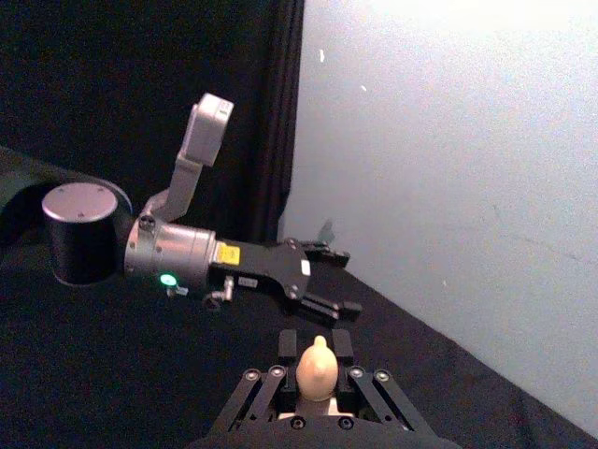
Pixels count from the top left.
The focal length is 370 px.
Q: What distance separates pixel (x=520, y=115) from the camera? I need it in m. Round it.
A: 0.46 m
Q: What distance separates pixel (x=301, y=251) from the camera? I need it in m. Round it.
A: 0.39 m
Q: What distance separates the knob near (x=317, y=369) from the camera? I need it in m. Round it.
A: 0.13 m
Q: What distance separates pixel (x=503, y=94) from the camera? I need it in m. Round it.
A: 0.48 m
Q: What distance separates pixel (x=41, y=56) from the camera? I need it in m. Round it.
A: 0.73 m
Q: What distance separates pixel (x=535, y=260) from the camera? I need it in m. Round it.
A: 0.45 m
